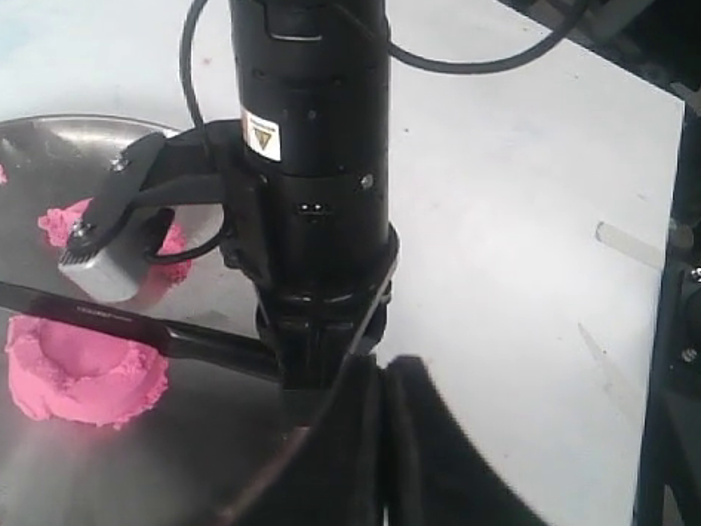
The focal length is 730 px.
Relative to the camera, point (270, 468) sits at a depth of 36.6 cm.
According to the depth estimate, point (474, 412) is 42.1 cm from the camera.
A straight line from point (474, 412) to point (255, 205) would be 22.0 cm long.
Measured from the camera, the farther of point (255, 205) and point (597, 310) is point (597, 310).
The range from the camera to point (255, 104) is 24.0 cm.
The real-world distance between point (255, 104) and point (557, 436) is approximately 28.6 cm.
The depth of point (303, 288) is 28.1 cm.
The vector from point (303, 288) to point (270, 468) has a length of 12.6 cm.
